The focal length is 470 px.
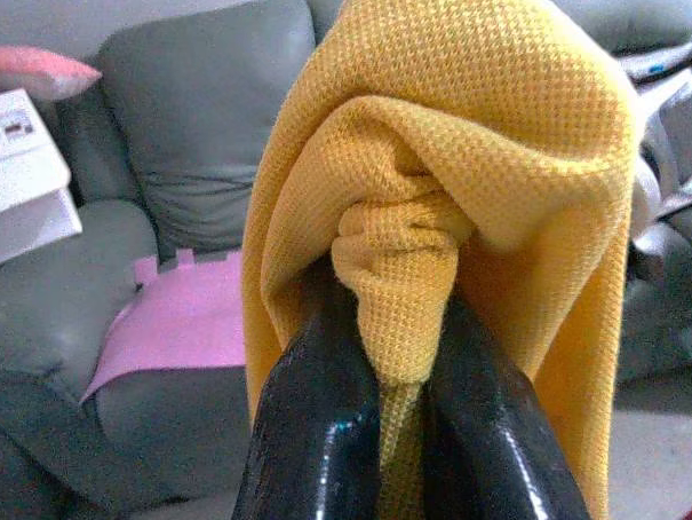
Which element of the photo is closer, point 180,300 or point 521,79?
point 521,79

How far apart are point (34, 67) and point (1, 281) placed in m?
0.443

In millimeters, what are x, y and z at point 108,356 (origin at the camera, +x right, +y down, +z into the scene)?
(-395, 160, 765)

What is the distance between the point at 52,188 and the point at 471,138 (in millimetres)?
1002

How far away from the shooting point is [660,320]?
2.906 ft

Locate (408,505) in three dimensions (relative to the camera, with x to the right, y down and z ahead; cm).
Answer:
(0.9, 3.4, 6.4)

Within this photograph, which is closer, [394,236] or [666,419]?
[394,236]

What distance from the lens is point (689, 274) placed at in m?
0.850

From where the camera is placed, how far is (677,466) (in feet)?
2.947

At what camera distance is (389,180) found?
0.211 feet

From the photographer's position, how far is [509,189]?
0.061m

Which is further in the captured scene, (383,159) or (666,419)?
(666,419)

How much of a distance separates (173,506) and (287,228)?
1083mm

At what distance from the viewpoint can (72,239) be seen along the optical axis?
959 millimetres

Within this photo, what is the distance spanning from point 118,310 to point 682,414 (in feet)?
3.868

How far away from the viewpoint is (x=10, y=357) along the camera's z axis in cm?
70.1

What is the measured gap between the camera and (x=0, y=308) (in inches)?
29.40

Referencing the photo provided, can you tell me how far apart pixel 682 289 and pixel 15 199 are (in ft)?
4.095

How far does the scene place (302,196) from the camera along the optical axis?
0.074m

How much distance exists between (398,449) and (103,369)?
2.641 ft

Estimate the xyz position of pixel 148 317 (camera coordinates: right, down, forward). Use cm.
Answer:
(-36.5, 10.6, 85.1)
